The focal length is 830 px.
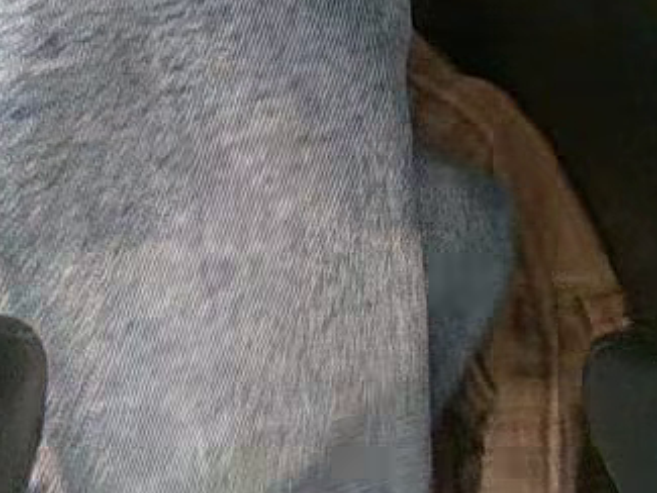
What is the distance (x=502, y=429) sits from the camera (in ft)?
0.639

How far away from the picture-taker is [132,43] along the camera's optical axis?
154 millimetres

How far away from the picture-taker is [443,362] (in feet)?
0.619

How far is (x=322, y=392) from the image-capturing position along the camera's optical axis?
0.558 feet

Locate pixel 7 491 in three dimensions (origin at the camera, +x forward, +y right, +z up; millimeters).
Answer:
(80, -33, -25)

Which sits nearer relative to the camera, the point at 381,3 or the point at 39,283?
the point at 39,283

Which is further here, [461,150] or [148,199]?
[461,150]

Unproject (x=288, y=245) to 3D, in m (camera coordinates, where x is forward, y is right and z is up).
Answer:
(0.165, -0.009, 0.000)

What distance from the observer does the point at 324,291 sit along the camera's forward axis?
0.168m

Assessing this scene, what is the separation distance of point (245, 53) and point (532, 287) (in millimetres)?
84

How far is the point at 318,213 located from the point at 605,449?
81mm

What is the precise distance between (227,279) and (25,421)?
76 mm

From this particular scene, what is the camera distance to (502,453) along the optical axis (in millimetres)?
195

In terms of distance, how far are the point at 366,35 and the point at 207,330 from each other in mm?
69

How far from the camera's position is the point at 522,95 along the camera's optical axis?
0.604ft

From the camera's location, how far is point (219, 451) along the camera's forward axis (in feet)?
0.549
